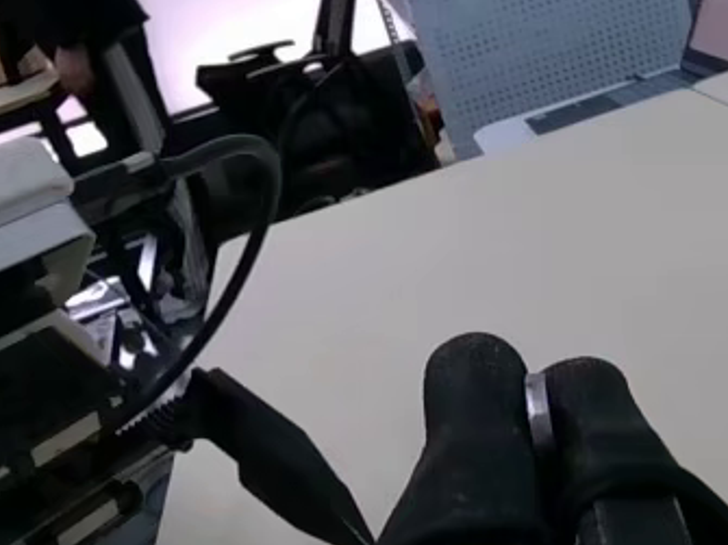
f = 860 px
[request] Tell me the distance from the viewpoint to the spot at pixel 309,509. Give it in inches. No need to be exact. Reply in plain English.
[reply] The camera sees the spot at pixel 309,509 at a depth of 9 in.
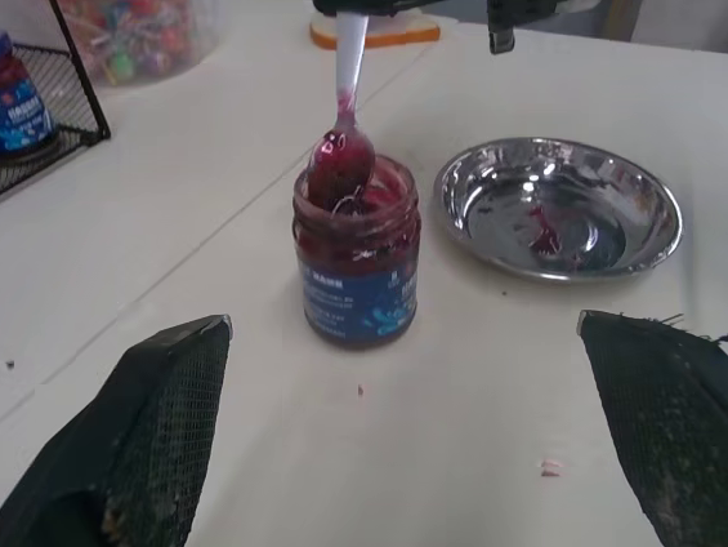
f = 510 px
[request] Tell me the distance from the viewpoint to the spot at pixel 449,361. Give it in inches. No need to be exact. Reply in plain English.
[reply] The camera sees the spot at pixel 449,361 at a depth of 10 in.
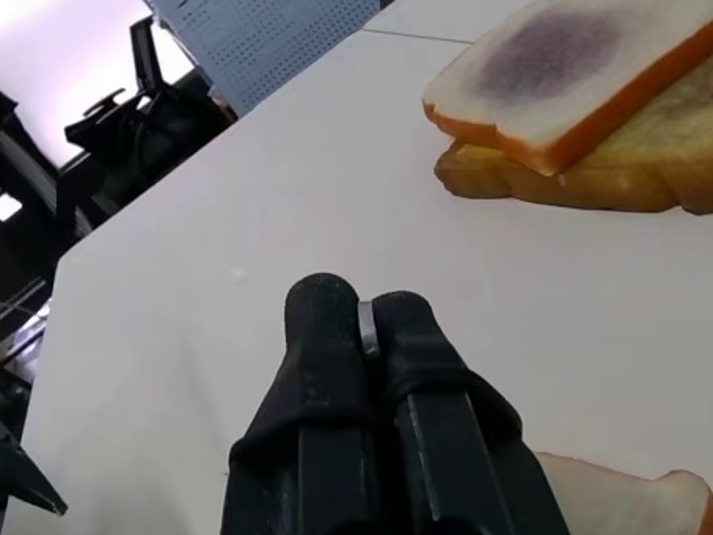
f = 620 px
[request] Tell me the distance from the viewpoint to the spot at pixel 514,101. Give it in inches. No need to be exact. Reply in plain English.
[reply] The camera sees the spot at pixel 514,101 at a depth of 10 in.
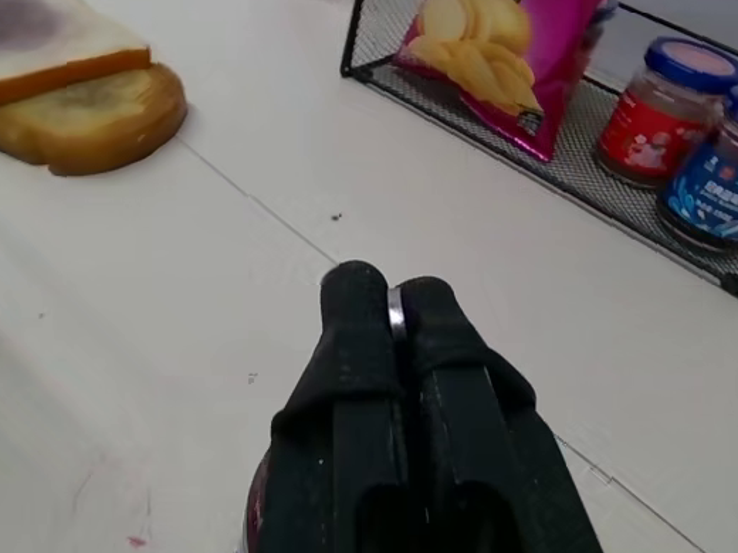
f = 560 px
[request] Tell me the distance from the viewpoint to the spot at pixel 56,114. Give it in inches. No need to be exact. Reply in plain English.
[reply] The camera sees the spot at pixel 56,114 at a depth of 10 in.
